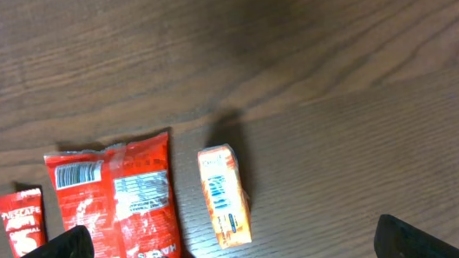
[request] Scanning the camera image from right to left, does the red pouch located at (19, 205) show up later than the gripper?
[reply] yes
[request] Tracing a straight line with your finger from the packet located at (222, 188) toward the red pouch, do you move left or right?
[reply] left
